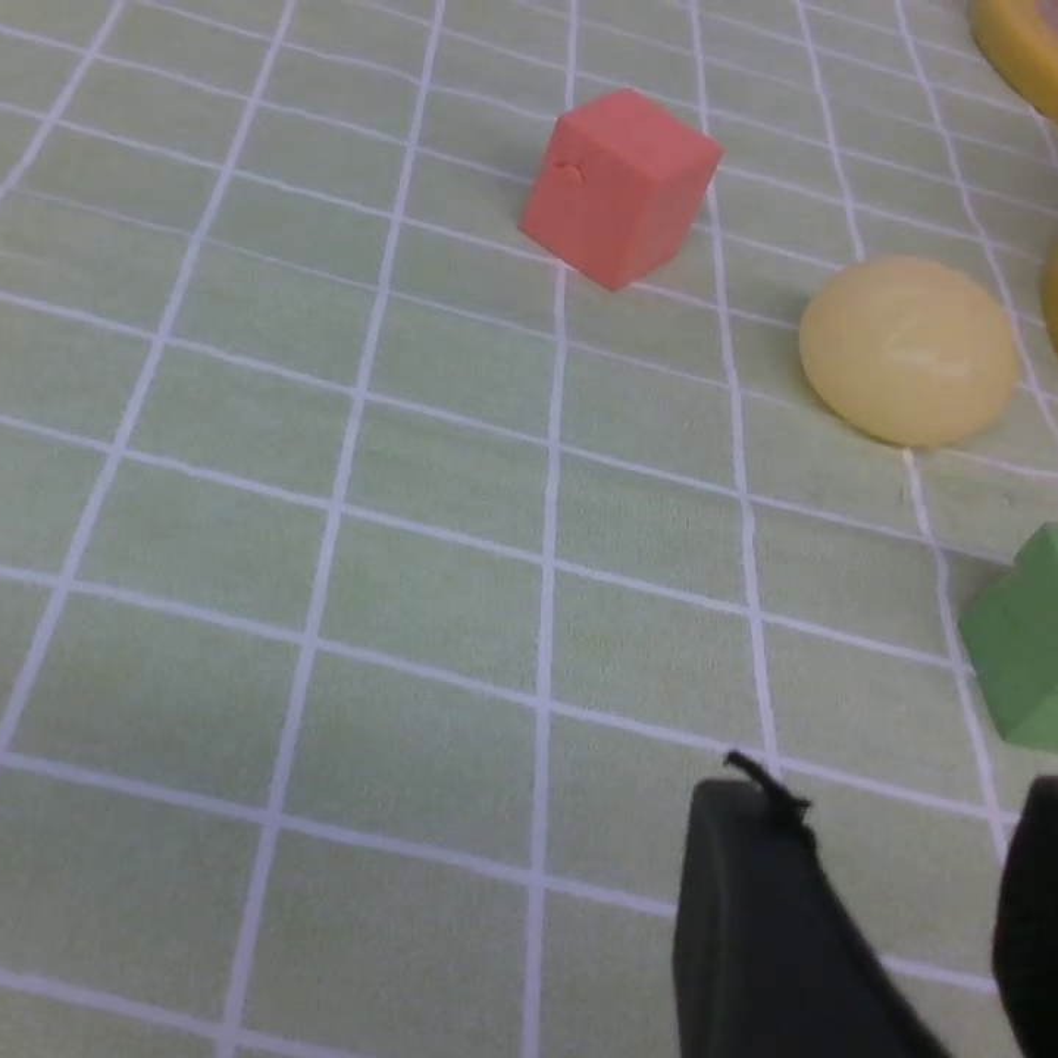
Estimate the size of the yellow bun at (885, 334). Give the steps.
Physical size ≈ 5.4 cm
Opposite edges: (820, 291), (1001, 412)
Apparent size = sqrt((1001 - 820)^2 + (412 - 291)^2) = 218 px
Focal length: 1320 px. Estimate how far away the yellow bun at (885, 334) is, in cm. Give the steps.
Distance from the camera = focal length * physical size / apparent size = 1320 * 5.4 / 218 = 32.7 cm
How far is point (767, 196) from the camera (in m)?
0.433
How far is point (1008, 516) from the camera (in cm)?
34.3
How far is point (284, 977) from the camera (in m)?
0.208
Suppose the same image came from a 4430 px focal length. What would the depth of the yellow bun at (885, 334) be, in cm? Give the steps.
Distance from the camera = focal length * physical size / apparent size = 4430 * 5.4 / 218 = 109.7 cm
